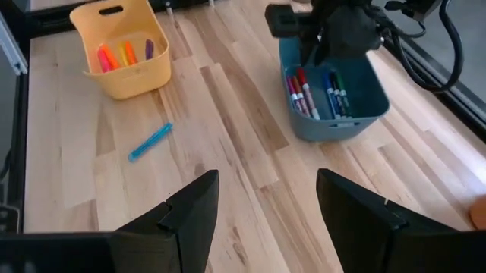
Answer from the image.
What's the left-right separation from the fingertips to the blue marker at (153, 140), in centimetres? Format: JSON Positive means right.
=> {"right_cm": -16.8}
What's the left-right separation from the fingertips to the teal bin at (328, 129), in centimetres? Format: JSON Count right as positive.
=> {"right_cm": 11.0}
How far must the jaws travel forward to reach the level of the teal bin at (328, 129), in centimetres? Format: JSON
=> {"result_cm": 25.3}
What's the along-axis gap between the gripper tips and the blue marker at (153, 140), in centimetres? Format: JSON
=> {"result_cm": 28.2}
